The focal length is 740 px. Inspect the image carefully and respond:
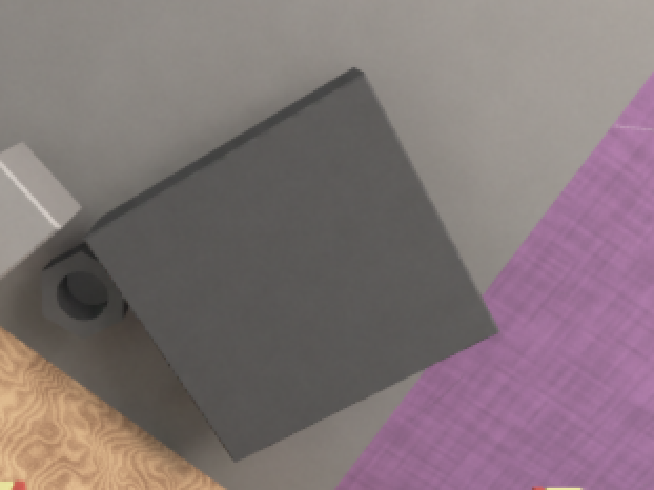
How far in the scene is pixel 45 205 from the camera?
20.6 centimetres

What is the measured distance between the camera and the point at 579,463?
27.3 cm

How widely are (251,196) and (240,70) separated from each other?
0.04 metres

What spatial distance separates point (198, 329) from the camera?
8.55 inches

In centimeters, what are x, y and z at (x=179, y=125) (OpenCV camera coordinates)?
(-4.6, -3.7, 22.6)

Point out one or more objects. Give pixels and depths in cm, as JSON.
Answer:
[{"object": "box", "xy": [293, 268], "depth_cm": 21.4}, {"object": "cube", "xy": [7, 211], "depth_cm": 20.2}]

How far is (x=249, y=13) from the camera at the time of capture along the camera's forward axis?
0.718ft

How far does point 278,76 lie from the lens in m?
0.23

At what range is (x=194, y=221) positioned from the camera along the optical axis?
0.682 ft

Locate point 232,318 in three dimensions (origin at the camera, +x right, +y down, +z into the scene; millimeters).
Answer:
(-28, 22, 217)

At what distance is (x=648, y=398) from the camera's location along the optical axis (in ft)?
0.88

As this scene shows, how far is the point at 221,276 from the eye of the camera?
21.3 cm
